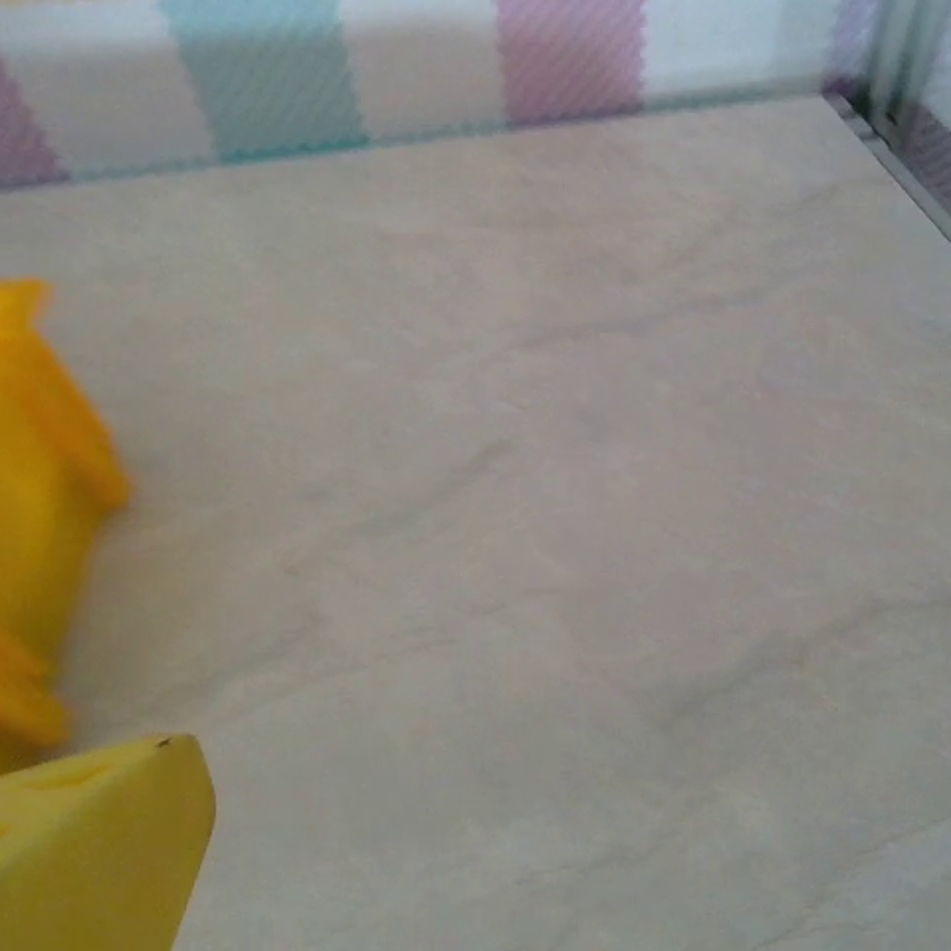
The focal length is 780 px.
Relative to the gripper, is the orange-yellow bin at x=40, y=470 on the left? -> Yep
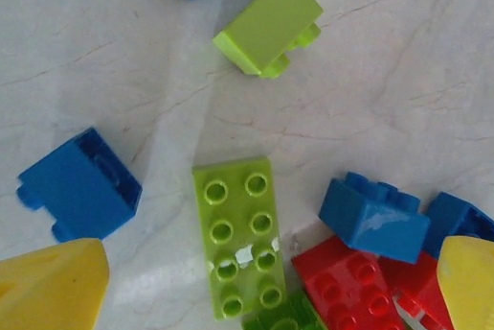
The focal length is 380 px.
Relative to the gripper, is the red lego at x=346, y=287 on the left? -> Nope
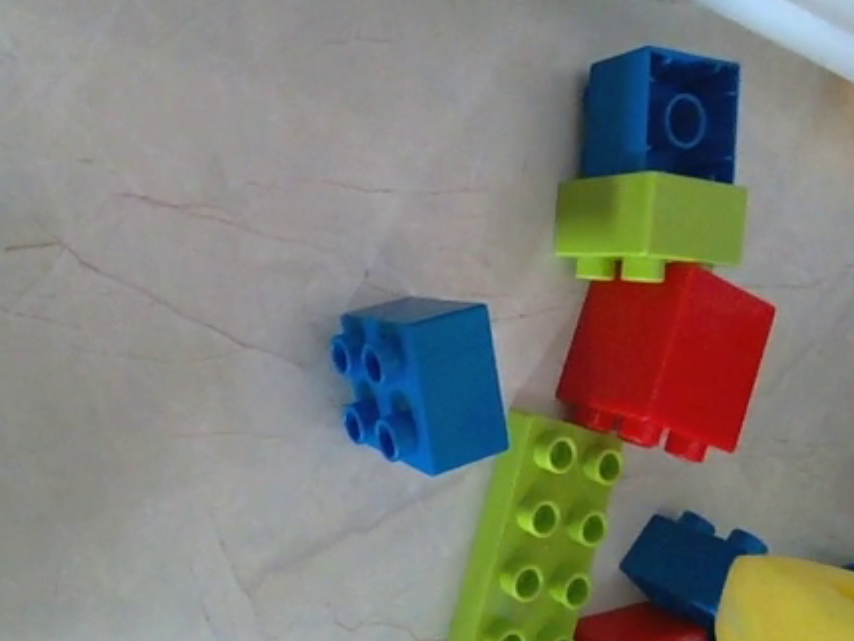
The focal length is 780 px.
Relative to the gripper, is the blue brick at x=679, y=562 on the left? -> Nope
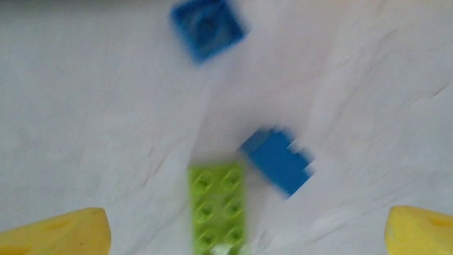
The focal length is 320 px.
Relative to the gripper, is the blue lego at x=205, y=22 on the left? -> Yep
